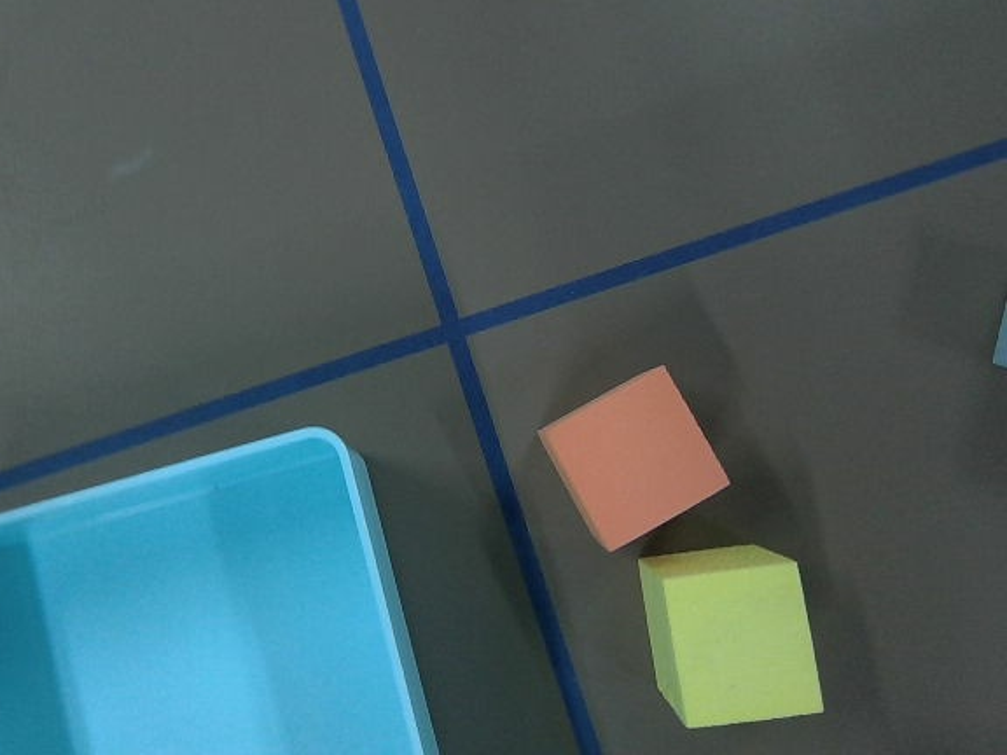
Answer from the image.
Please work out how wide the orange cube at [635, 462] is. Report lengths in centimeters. approx. 6.6 cm
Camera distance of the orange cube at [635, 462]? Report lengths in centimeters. approx. 36.8 cm
